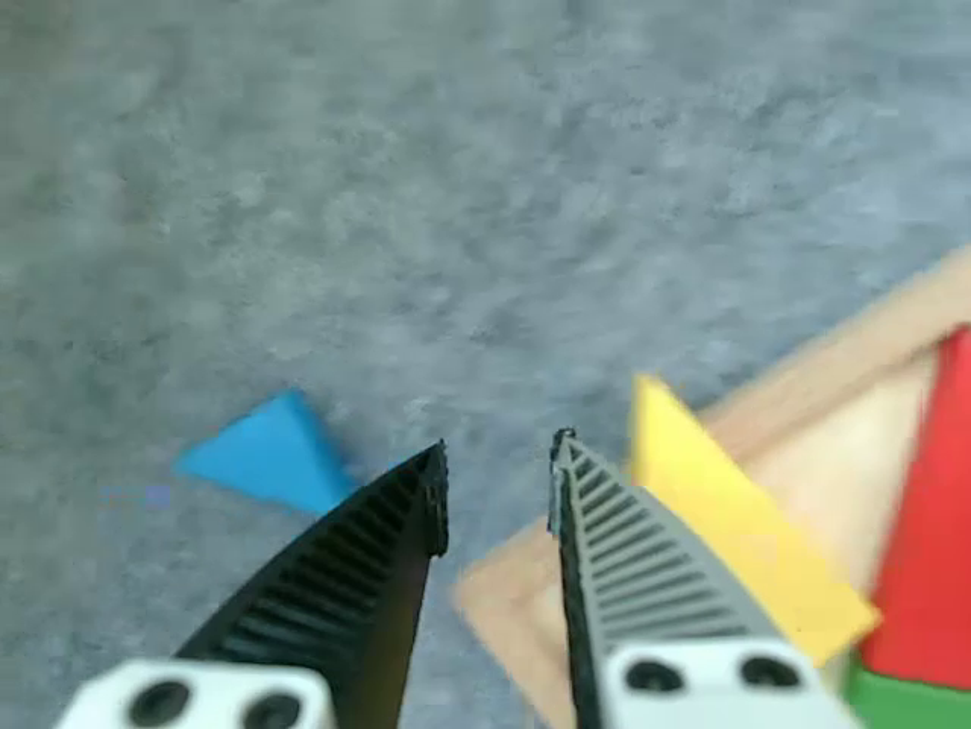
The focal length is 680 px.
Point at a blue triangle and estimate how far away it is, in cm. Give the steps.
Location: (273, 457)
Edge pixels: (235, 421), (289, 506)
Size in pixels = √((289 - 235)² + (506 - 421)²) = 101 px
Physical size ≈ 2.3 cm
Distance = focal length · physical size / size in pixels = 680 · 2.3 / 101 = 15.5 cm
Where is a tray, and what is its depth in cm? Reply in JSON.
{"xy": [851, 356], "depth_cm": 12.6}
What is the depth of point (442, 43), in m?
0.140
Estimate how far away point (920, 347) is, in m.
0.123
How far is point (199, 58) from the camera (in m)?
0.152
